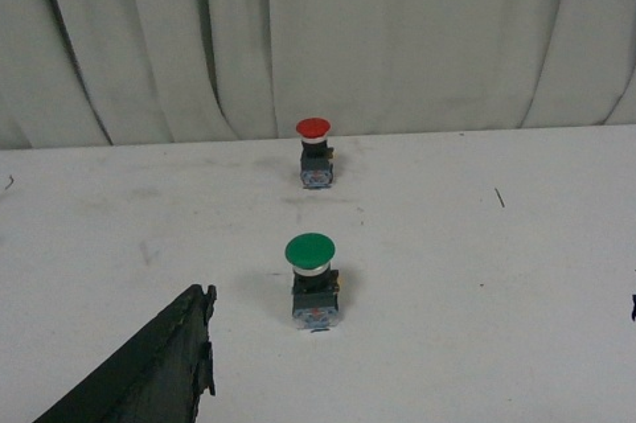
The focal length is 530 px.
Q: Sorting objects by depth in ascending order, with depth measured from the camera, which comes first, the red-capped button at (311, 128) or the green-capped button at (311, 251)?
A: the green-capped button
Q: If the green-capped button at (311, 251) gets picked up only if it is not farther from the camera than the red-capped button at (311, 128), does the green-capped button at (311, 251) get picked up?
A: yes
